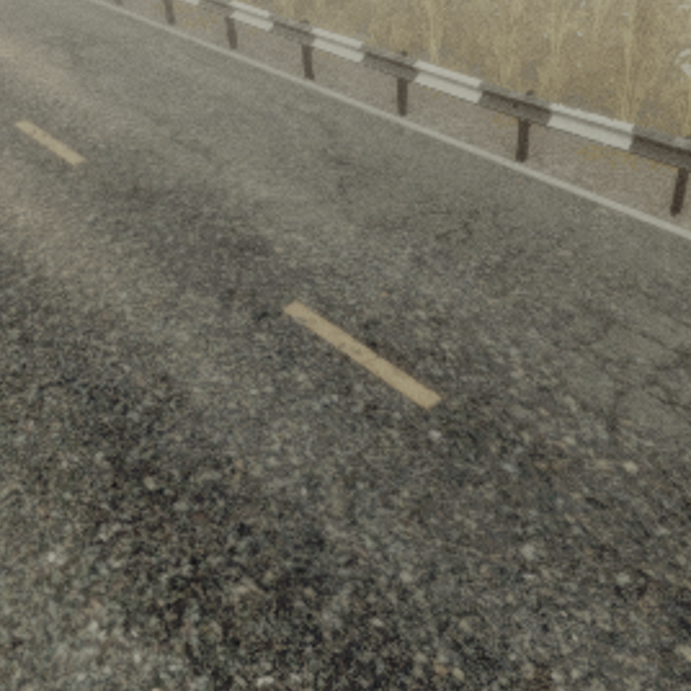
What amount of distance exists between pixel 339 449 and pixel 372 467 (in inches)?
11.7

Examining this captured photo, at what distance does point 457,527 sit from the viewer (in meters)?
5.38

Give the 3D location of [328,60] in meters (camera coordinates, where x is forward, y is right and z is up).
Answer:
(12.84, -0.27, 4.57)

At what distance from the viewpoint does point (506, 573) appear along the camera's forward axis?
16.7ft

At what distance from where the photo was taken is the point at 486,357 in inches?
262

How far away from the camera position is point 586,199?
871cm

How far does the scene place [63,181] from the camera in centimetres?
942

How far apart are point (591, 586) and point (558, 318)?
262 cm

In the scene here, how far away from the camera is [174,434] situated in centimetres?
619

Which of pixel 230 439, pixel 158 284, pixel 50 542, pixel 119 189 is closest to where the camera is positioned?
pixel 50 542

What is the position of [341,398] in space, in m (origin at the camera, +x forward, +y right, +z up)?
(6.36, -0.03, -0.39)

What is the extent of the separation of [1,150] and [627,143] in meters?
7.45

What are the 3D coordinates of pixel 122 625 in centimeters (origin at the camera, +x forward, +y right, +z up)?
(505, -132, -164)

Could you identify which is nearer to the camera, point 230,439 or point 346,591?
point 346,591

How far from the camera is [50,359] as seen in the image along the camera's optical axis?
6.97 meters

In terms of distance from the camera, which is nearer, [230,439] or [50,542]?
[50,542]

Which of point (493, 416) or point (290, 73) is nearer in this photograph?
point (493, 416)

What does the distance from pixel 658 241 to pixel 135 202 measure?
547cm

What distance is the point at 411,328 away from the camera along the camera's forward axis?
6972 mm

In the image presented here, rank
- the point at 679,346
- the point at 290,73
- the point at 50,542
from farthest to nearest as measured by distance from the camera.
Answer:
1. the point at 290,73
2. the point at 679,346
3. the point at 50,542

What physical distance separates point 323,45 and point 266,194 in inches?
133

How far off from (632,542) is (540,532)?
22.1 inches

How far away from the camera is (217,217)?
8589mm
